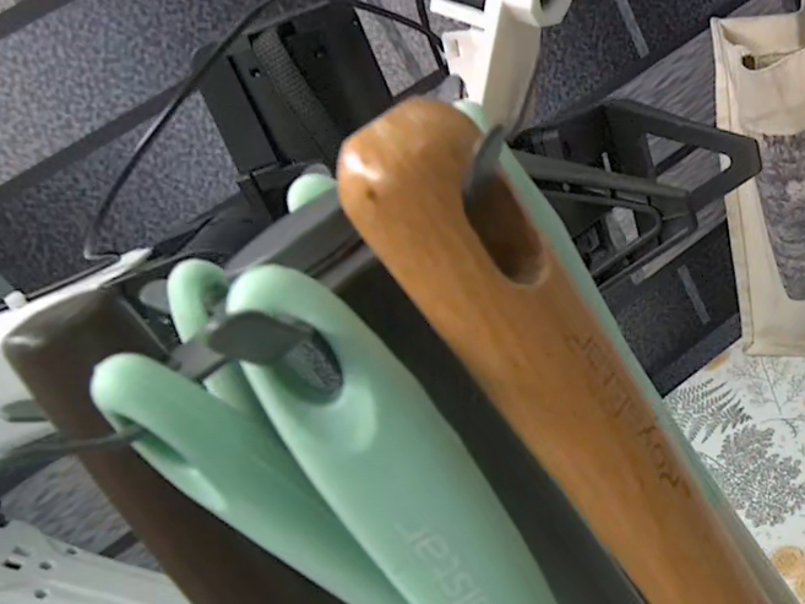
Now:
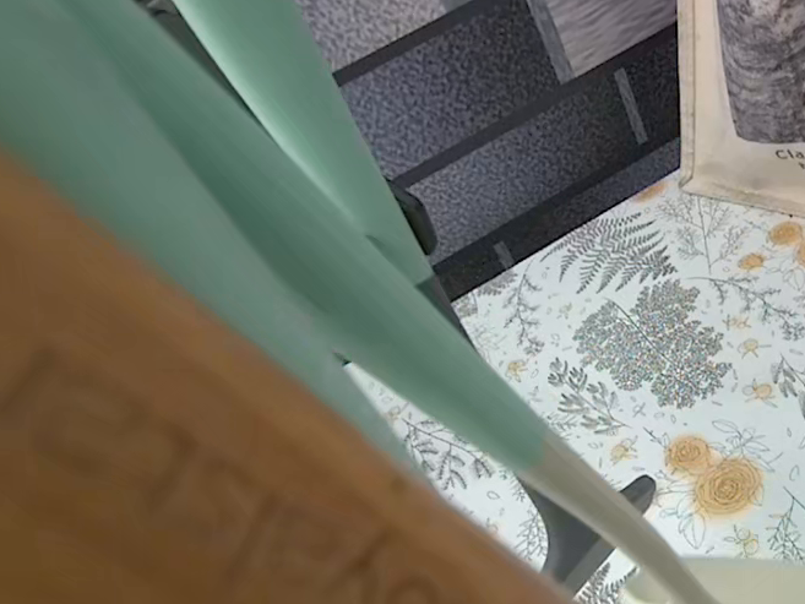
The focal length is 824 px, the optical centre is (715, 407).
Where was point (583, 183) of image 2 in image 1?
[661, 362]
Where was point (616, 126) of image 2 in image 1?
[684, 313]
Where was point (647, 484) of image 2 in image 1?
hidden
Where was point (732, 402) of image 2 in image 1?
out of view
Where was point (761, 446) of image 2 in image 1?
out of view
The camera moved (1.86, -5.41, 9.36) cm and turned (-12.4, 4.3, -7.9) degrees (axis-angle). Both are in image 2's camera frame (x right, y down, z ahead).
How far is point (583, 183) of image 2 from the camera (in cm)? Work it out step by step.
Same point in image 1: (661, 362)
Lens distortion: small, but non-square pixels can throw off triangulation
Depth ≈ 81.5 cm
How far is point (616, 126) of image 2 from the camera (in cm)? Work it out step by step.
Same point in image 1: (684, 313)
Lens distortion: small, but non-square pixels can throw off triangulation
Depth ≈ 80.0 cm
